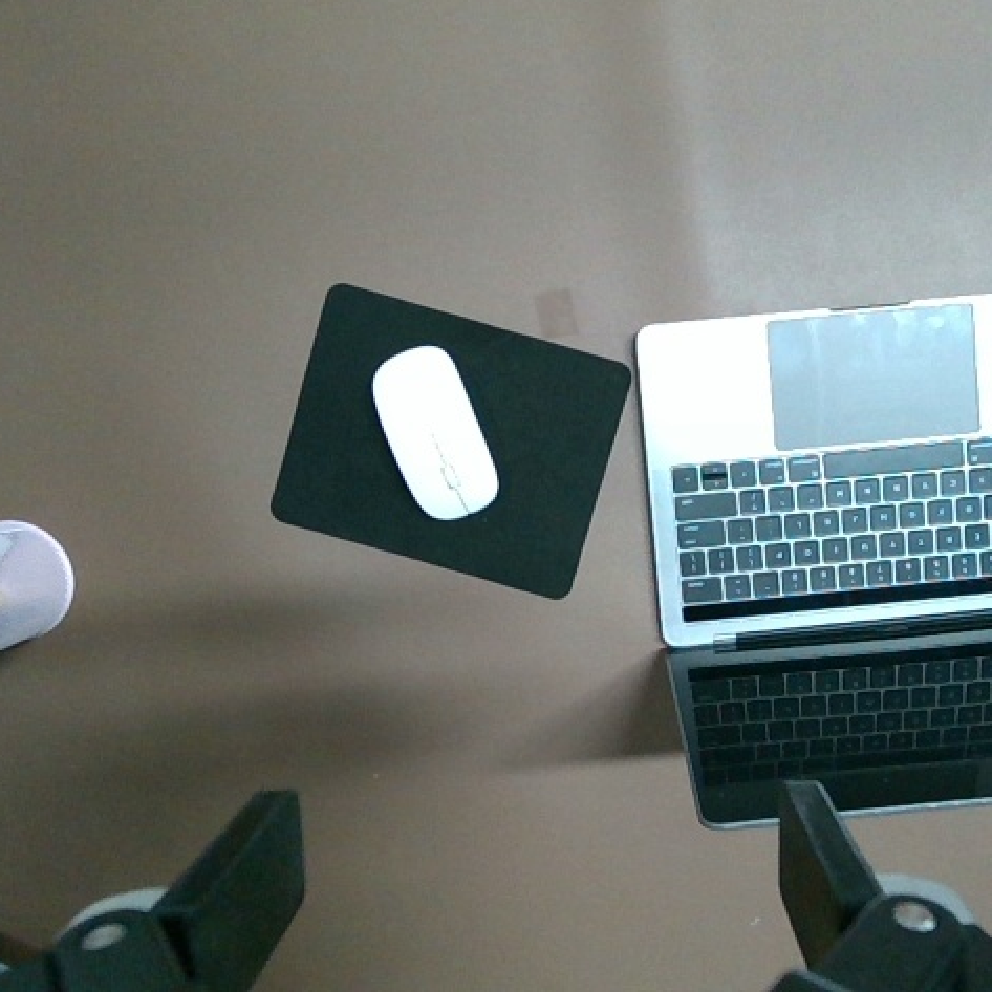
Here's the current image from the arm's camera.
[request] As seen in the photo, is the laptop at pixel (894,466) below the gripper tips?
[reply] no
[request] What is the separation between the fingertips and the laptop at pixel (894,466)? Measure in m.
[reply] 0.425
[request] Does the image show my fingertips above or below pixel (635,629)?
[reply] below
